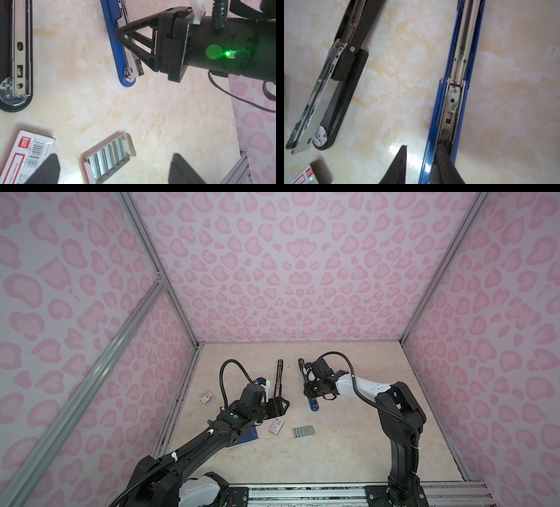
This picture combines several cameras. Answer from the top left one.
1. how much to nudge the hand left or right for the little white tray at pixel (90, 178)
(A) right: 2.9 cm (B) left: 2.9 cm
B
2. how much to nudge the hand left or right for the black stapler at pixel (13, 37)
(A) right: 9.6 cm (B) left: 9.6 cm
B
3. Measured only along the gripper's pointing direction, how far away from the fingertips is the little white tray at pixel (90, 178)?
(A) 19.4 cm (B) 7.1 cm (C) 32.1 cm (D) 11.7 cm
B
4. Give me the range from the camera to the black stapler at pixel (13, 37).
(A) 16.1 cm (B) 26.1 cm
A
